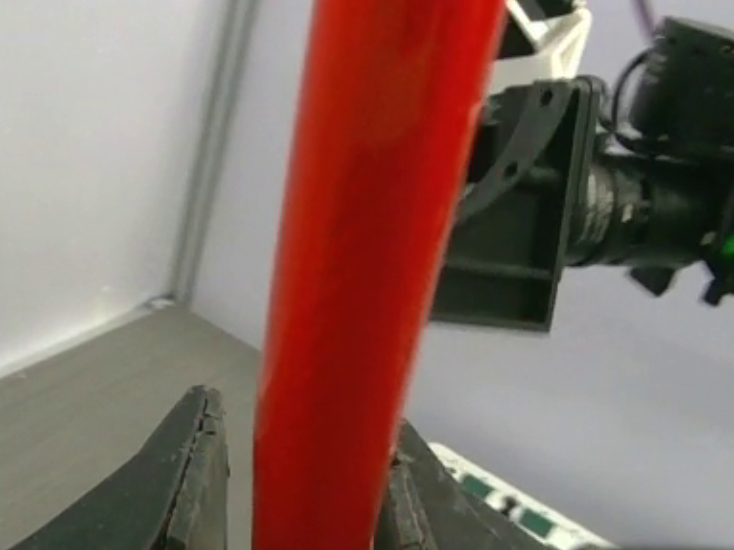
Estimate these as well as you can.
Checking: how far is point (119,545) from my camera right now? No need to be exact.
8 cm
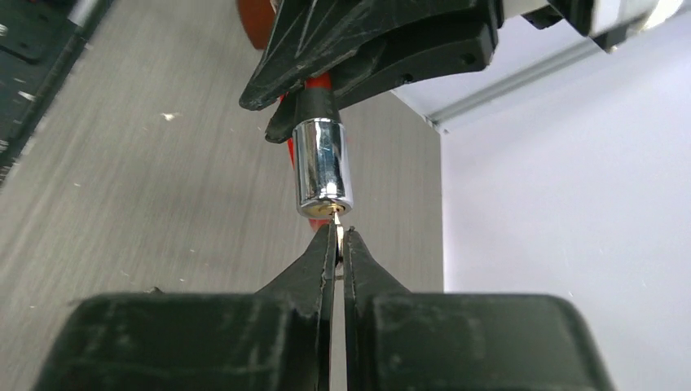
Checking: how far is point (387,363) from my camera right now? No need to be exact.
3 cm
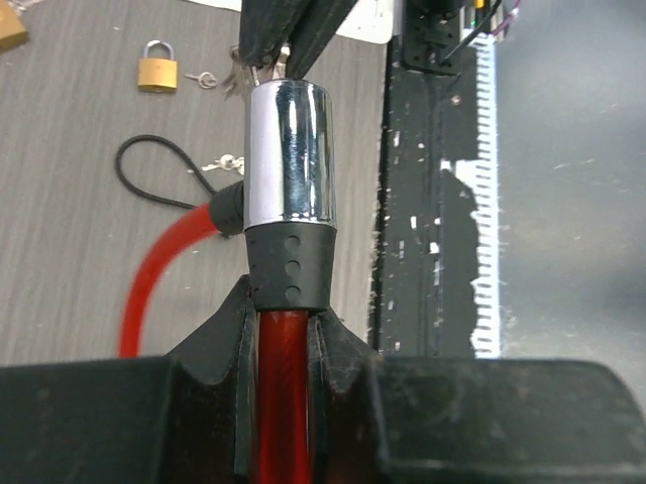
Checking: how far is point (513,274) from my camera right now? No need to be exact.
47 cm
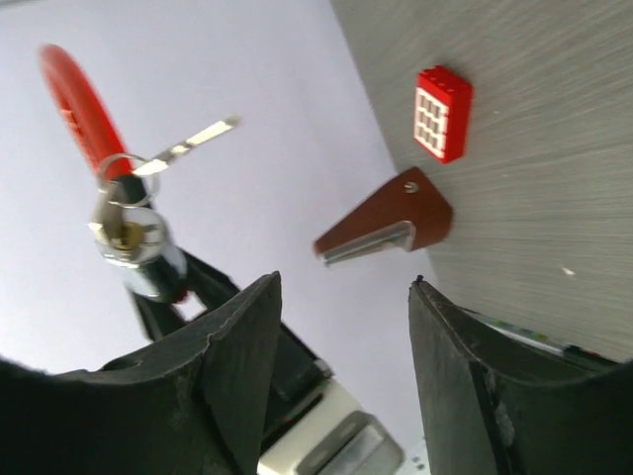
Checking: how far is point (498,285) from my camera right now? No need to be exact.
58 cm
